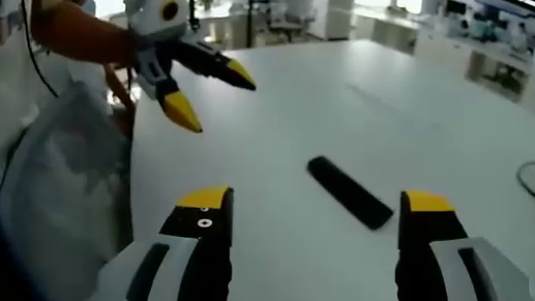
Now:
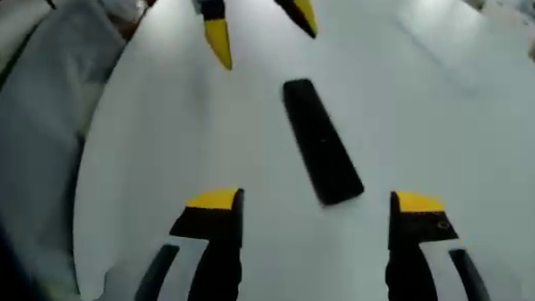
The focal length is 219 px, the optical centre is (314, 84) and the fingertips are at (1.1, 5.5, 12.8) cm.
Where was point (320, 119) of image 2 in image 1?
[342, 177]
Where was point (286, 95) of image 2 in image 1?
[311, 170]
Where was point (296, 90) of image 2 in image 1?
[317, 164]
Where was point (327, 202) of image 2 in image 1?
[372, 227]
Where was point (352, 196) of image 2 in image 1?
[386, 218]
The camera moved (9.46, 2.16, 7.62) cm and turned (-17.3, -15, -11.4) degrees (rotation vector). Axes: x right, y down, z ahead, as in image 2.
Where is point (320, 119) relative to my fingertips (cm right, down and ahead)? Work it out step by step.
In image 1: (342, 177)
Lens distortion: small
Without the rotation = (342, 177) rotated by (17.3, 15, 11.4) degrees = (386, 118)
Disparity in x = 386 - 320 = 66 px
Pixels from centre = 386 - 314 = 72 px
Depth = (focal length × move right - pixels from centre × move ahead) / disparity = (219 × 9.46 - 72 × 7.62) / 66 = (2071.74 - 548.64) / 66 = 1523.1 / 66 = 23.1 cm
Right of the camera = (x - centre x) × depth / focal length = (320 - 314) × 23.1 / 219 = 0.6 cm
Down from the camera = (y - centre y) × depth / focal length = (119 - 84) × 23.1 / 219 = 3.7 cm
From the fingertips = (right, down, depth) - fingertips = (0.6, 3.7, 23.1) - (1.1, 5.5, 12.8) = (-0.5, -1.8, 10.3) cm
Would the fingertips close on that exact spot? no
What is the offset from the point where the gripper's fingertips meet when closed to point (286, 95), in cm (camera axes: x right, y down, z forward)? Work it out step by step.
In image 1: (311, 170)
Lens distortion: small
Without the rotation = (311, 170) rotated by (17.3, 15, 11.4) degrees = (358, 104)
Disparity in x = 358 - 286 = 72 px
Pixels from centre = 358 - 314 = 44 px
Depth = (focal length × move right - pixels from centre × move ahead) / disparity = (219 × 9.46 - 44 × 7.62) / 72 = (2071.74 - 335.28) / 72 = 1736.46 / 72 = 24.1 cm
Right of the camera = (x - centre x) × depth / focal length = (286 - 314) × 24.1 / 219 = -3.1 cm
Down from the camera = (y - centre y) × depth / focal length = (95 - 84) × 24.1 / 219 = 1.2 cm
From the fingertips = (right, down, depth) - fingertips = (-3.1, 1.2, 24.1) - (1.1, 5.5, 12.8) = (-4.2, -4.3, 11.3) cm
Would the fingertips close on that exact spot? no
